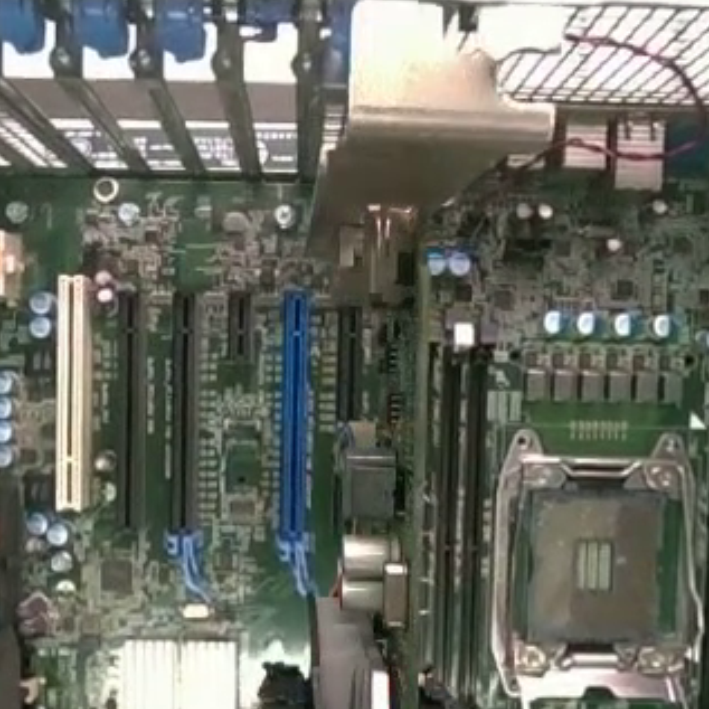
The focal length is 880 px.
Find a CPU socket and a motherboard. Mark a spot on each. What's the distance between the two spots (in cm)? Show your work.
CPU socket: at (596, 607), depth: about 33.6 cm
Motherboard: at (591, 367), depth: about 33.3 cm
Gap across the image: about 9.1 cm
Depth gap = 33.6 - 33.3 = 0.3 cm
Total distance = sqrt(gap across the image^2 + depth gap^2) = sqrt(9.1^2 + 0.3^2) = 9.1 cm
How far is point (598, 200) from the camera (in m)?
0.330
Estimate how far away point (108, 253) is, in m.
0.330
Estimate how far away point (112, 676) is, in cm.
33.7
